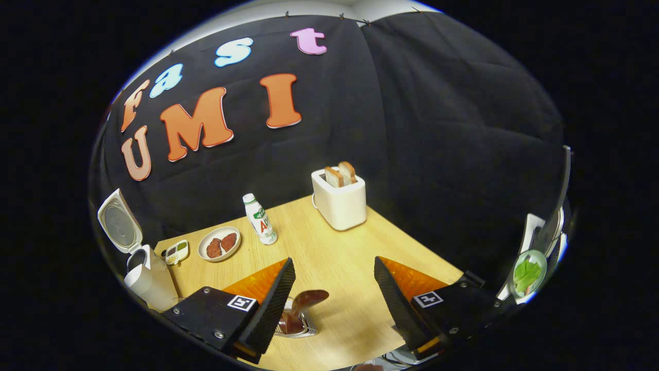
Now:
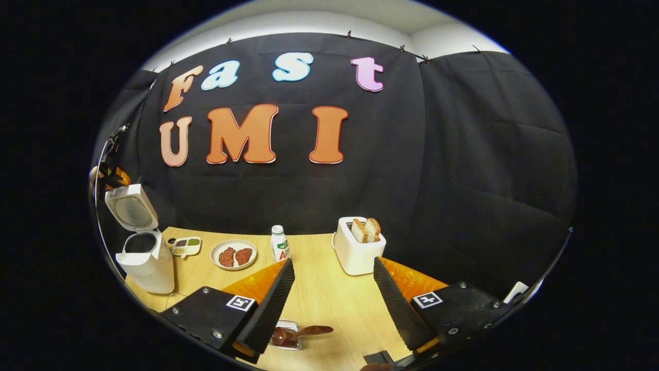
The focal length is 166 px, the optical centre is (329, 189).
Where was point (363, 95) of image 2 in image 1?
[308, 59]
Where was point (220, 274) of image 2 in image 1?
[212, 269]
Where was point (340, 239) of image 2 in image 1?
[318, 194]
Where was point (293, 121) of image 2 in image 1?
[242, 96]
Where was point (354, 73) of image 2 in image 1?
[296, 43]
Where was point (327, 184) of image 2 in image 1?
[292, 148]
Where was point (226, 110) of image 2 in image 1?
[176, 106]
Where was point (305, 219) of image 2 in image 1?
[280, 188]
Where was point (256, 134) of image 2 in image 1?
[209, 117]
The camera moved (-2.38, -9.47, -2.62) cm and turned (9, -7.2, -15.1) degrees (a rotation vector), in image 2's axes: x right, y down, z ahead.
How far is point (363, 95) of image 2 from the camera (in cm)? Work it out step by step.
Match in image 1: (308, 59)
Lens distortion: too large to triangulate
Estimated depth: about 68.8 cm
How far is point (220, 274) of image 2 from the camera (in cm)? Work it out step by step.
Match in image 1: (212, 269)
Lens distortion: too large to triangulate
Estimated depth: about 43.6 cm
